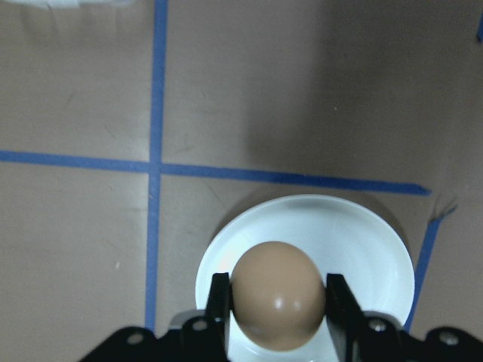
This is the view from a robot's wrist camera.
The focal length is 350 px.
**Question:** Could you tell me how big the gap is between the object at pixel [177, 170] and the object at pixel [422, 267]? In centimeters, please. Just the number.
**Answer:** 2.3

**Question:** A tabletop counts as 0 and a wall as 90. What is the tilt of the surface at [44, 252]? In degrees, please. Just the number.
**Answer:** 0

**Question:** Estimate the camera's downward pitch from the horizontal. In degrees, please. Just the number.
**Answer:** 75

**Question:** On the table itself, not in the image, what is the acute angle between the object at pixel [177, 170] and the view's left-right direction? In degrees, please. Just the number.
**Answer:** 4

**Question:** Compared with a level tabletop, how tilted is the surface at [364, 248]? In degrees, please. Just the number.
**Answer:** 7

